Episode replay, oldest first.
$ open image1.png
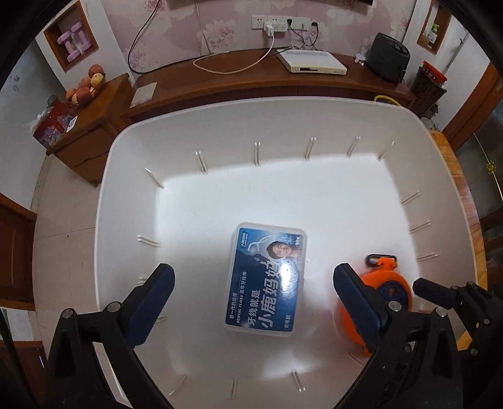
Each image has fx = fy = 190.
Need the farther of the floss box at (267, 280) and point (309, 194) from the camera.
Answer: I think point (309, 194).
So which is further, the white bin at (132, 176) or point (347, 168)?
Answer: My answer is point (347, 168).
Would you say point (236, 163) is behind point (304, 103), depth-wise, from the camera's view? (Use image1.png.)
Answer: yes
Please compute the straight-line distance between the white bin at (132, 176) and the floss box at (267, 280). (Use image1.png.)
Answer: ~15 cm
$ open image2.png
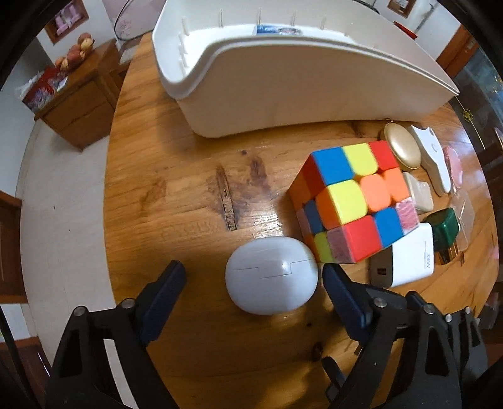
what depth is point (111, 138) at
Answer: It's 14 cm away.
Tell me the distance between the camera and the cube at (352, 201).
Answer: About 8 cm.
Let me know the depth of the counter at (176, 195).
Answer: I'd estimate 13 cm.
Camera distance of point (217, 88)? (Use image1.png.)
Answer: 71 cm.
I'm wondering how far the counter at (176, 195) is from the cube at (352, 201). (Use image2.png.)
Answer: Somewhere around 11 cm.
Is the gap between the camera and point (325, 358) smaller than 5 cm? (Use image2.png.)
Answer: no
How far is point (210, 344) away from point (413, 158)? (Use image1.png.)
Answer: I get 29 cm.
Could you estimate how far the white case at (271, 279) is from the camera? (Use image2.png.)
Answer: Roughly 10 cm.
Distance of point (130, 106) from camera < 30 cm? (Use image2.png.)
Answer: yes
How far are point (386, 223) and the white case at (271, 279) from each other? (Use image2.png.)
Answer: I'd say 6 cm.
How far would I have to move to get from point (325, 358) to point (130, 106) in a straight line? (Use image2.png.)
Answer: Roughly 28 cm in a straight line.
